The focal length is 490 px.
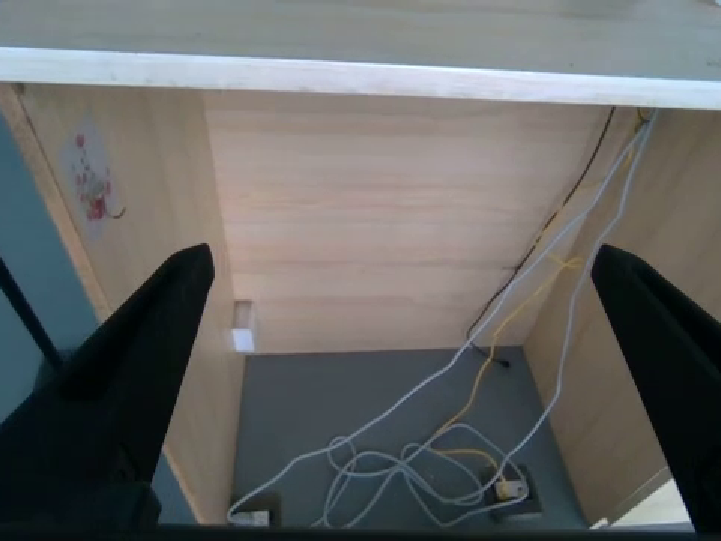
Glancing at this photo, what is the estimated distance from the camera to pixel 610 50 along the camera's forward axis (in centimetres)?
30.3

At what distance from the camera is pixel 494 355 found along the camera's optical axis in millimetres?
1292

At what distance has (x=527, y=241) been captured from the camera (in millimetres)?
1048

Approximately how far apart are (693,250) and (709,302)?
8.5cm

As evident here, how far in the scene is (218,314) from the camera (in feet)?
3.011

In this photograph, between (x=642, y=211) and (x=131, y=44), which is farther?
(x=642, y=211)

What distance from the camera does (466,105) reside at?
2.686ft

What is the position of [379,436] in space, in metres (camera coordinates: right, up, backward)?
(0.044, -0.382, -1.136)

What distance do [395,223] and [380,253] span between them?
0.083 meters

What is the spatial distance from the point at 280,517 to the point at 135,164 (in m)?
0.815

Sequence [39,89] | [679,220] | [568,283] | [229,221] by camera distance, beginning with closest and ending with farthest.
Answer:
[39,89] → [679,220] → [229,221] → [568,283]

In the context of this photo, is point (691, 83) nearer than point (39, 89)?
Yes

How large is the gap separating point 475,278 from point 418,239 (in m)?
0.190

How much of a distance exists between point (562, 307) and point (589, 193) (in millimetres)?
286

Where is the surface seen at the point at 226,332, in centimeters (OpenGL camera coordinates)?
(-26.2, -12.4, -98.2)

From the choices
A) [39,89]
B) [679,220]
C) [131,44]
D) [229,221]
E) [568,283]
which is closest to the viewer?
[131,44]

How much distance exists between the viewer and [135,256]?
474 mm

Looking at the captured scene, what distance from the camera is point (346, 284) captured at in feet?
3.589

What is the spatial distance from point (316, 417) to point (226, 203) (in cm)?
54.2

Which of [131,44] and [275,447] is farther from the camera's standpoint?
[275,447]

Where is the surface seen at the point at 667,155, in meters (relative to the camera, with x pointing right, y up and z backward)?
(0.501, 0.187, -0.805)

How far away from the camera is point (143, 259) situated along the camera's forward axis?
0.494m

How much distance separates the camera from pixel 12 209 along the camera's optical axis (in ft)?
4.820
